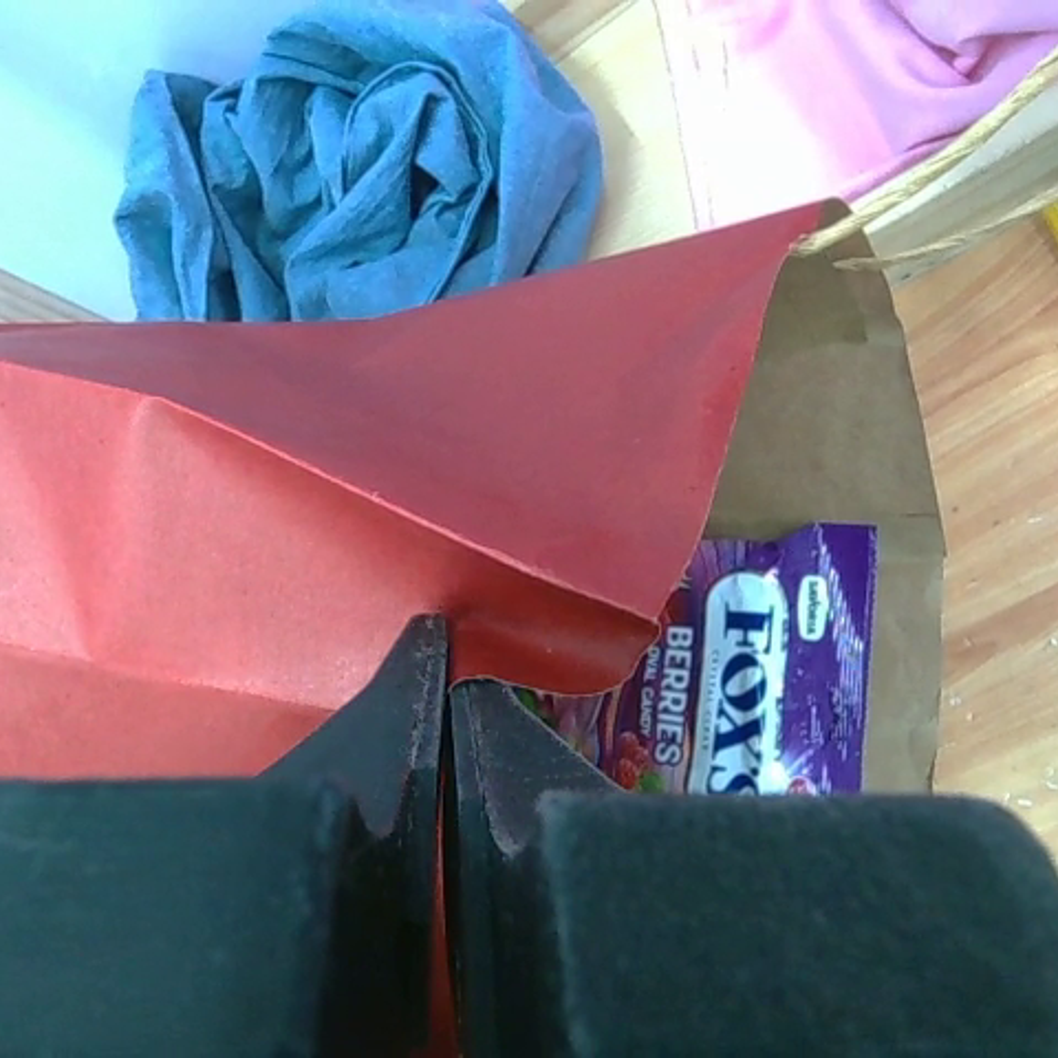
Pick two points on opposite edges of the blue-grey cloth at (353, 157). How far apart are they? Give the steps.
Physical span: about 23.1 cm
Edges: (126, 167), (598, 148)
Span in the image = sqrt((598 - 126)^2 + (167 - 148)^2) = 472 px
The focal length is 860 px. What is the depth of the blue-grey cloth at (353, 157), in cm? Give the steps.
Distance = focal length * physical span / span in the image = 860 * 23.1 / 472 = 42.1 cm
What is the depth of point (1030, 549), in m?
0.321
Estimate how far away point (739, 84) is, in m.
0.413
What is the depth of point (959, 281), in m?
0.351
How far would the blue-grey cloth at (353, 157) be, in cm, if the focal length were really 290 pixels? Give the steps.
Distance = focal length * physical span / span in the image = 290 * 23.1 / 472 = 14.2 cm
